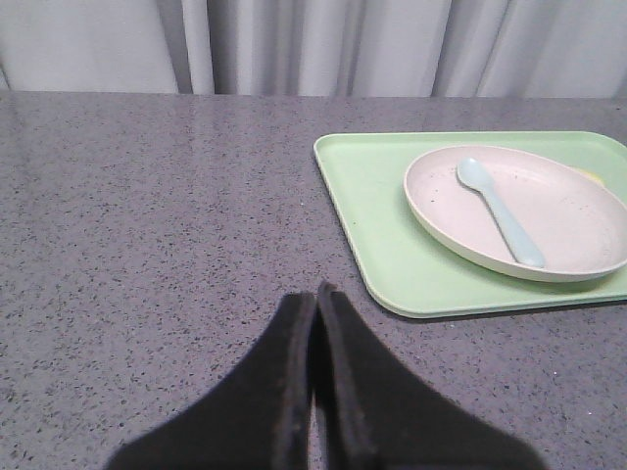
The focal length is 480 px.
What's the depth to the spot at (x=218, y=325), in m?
~0.321 m
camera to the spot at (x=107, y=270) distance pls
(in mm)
~353 mm
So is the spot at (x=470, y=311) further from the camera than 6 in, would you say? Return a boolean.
True
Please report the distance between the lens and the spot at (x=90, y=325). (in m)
~0.312 m
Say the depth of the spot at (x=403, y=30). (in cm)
~63.1 cm
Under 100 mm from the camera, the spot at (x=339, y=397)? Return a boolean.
True
